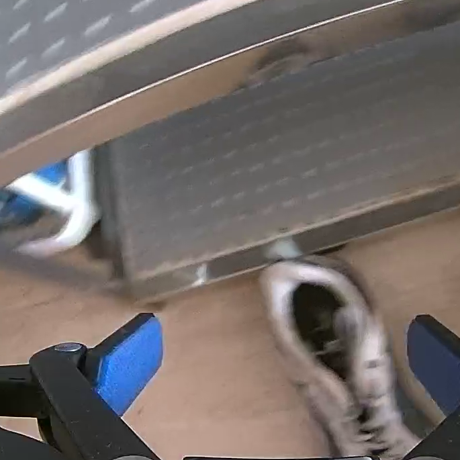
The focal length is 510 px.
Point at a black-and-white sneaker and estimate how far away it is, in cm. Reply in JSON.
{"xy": [325, 321], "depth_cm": 34.3}
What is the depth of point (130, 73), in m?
0.157
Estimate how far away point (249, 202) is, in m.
0.418
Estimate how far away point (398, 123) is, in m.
0.406
